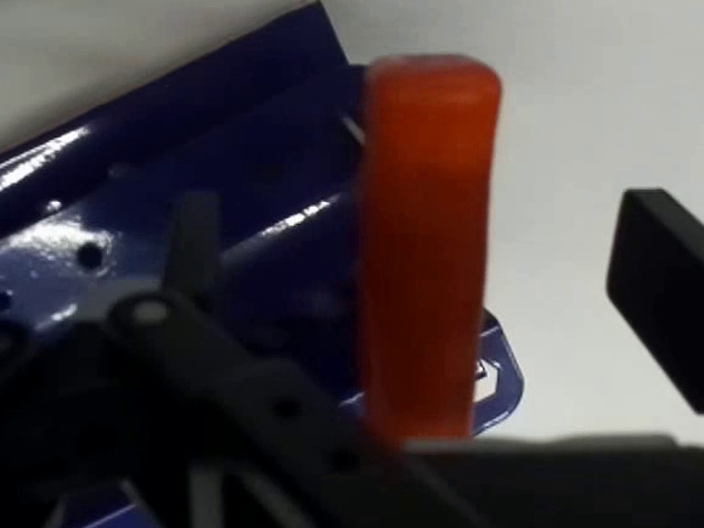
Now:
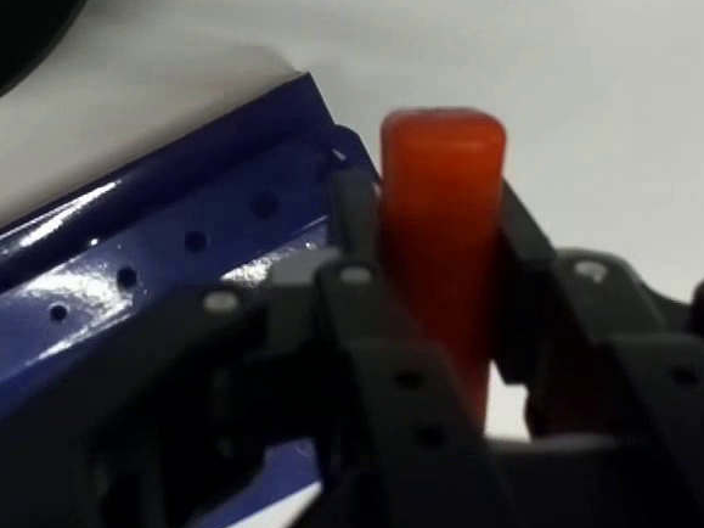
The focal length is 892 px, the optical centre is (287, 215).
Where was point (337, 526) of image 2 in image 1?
on the gripper
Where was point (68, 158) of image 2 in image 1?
[19, 102]
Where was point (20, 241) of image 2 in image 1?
out of view
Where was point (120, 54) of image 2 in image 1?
out of view
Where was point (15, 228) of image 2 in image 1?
out of view
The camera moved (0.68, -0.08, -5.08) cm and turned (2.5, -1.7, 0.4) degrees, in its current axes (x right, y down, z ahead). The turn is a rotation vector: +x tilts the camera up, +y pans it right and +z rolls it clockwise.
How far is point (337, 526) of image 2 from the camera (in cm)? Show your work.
Match in image 1: it moves with the camera, so can't triangulate
Depth ≈ 8.4 cm
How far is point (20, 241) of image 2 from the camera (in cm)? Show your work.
Match in image 1: out of view, so can't triangulate
Depth ≈ 30.0 cm
